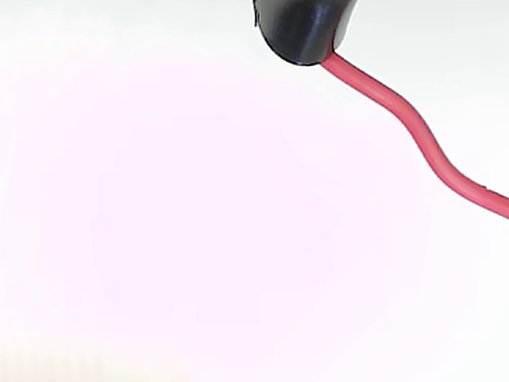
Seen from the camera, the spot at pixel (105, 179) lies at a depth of 28 cm.
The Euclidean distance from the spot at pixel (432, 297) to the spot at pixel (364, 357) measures 3 cm.
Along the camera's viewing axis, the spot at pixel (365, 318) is 30 cm out.
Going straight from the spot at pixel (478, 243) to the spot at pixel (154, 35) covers 12 cm.
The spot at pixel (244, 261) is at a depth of 30 cm.
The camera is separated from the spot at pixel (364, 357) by 31 cm.
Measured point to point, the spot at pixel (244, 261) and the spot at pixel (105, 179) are 5 cm apart.
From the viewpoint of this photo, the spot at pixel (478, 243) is 29 cm away.
